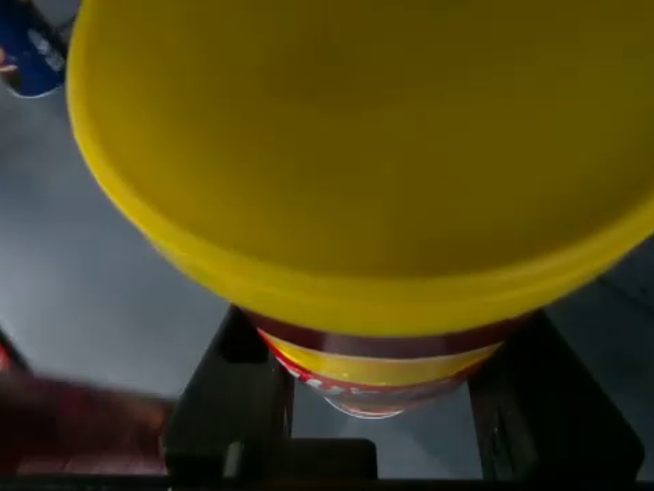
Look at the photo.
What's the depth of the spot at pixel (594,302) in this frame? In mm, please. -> 280 millimetres
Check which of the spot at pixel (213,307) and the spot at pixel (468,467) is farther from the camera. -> the spot at pixel (213,307)
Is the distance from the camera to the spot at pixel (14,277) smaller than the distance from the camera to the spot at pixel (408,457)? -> no
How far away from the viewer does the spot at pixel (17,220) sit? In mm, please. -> 359 millimetres
